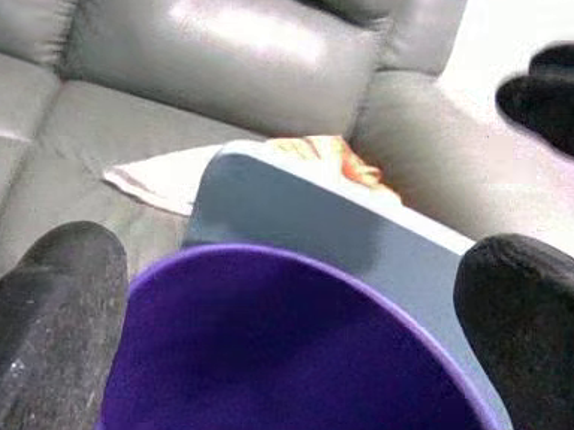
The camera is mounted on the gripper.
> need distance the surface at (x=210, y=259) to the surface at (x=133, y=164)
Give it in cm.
Roughly 40.6 centimetres in a straight line.
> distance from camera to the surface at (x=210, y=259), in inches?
17.7 inches or so.
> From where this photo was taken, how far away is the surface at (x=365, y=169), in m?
Somewhere near 0.990 metres.
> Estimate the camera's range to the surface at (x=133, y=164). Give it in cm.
Somewhere near 81.2 centimetres.
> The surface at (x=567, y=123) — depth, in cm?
The depth is 21.4 centimetres.
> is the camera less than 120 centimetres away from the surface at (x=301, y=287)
Yes
